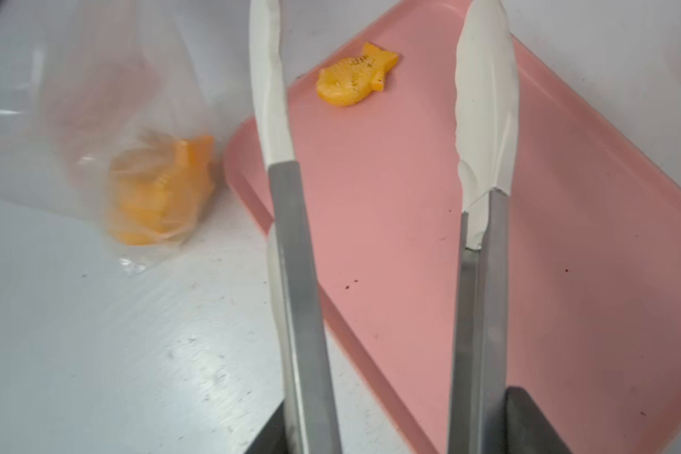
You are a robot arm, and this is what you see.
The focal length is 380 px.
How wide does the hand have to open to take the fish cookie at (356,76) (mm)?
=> approx. 32 mm
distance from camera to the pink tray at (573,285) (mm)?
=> approx. 236 mm
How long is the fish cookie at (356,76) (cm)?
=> approx. 6.8 cm
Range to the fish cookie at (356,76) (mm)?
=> approx. 280 mm
